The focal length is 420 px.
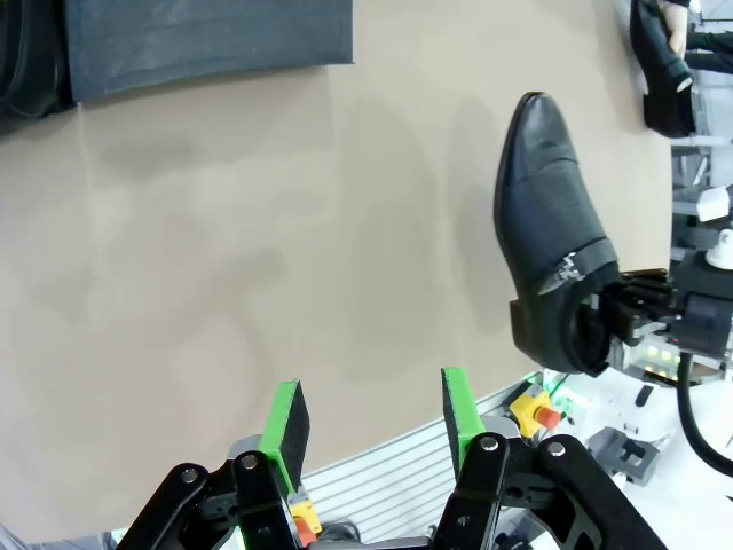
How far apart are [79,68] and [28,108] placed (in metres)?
0.05

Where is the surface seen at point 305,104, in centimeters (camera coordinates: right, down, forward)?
(-5.6, -16.1, 35.1)

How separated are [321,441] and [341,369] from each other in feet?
0.29

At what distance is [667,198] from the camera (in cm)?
69.0

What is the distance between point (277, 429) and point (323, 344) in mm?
293

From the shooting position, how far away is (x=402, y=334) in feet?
1.47

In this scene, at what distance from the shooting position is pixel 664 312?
0.30 meters

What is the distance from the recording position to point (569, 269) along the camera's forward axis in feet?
1.10

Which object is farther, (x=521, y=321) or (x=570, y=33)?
(x=570, y=33)

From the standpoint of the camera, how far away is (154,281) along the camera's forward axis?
0.32 meters

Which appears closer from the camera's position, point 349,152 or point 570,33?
point 349,152

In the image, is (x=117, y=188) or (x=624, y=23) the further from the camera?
(x=624, y=23)

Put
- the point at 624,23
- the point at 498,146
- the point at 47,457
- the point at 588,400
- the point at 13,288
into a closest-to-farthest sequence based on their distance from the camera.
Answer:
the point at 13,288 < the point at 47,457 < the point at 498,146 < the point at 624,23 < the point at 588,400

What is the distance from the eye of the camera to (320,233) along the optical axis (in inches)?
15.13

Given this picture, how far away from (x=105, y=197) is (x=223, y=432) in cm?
24.6

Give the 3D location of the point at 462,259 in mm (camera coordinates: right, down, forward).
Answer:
(108, -26, 465)

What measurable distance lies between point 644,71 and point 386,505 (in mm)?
919

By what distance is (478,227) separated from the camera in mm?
467

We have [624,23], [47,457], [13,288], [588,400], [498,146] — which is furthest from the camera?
[588,400]

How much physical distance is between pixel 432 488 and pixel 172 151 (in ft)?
2.35

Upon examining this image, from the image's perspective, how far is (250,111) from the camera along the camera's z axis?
0.33 meters

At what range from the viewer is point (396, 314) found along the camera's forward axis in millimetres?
440

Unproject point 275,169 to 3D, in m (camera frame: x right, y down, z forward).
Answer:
(-0.081, -0.100, 0.352)
